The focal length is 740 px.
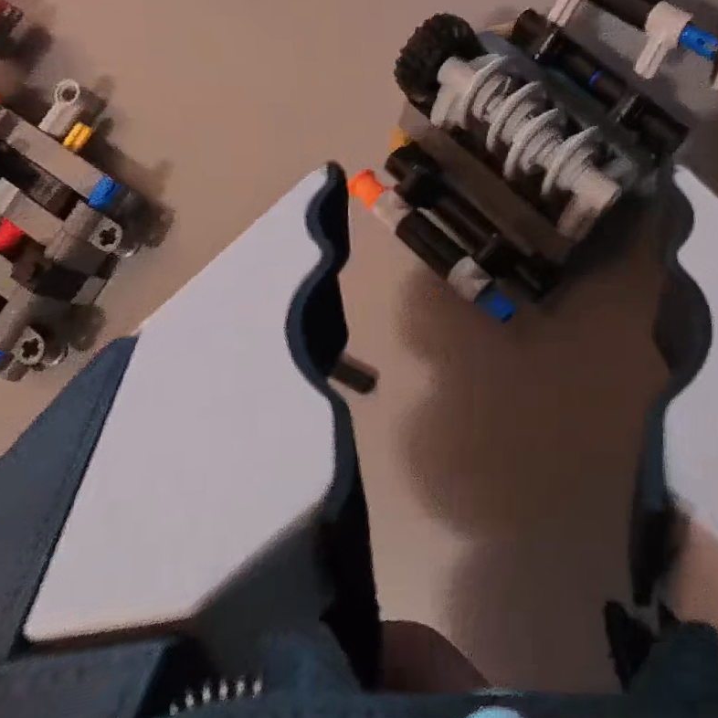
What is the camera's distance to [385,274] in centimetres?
18.2

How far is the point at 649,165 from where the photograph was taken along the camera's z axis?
15.1cm

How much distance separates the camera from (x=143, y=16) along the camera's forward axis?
0.700 ft

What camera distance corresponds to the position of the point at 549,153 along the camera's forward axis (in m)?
0.142

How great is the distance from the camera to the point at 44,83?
0.223 meters

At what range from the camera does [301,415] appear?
8.5 centimetres
